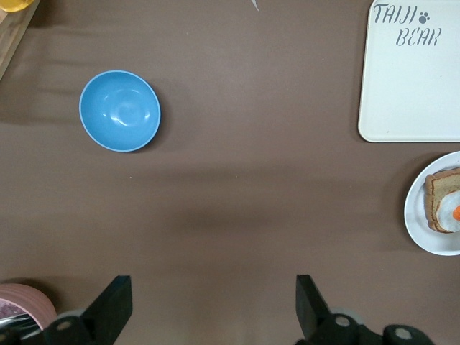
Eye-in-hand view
- If I wanted my jaws lined up with the blue bowl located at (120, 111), how far would I slide sideways (m)? Return JSON. Use signs: + is left.
- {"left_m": 0.19}
- As seen by the hand camera, should the hand move up or down to line up on the blue bowl? Return JSON.
- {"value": "up"}
- Forward distance along the approach axis, fingertips to the blue bowl (m)? Return JSON.
- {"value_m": 0.35}
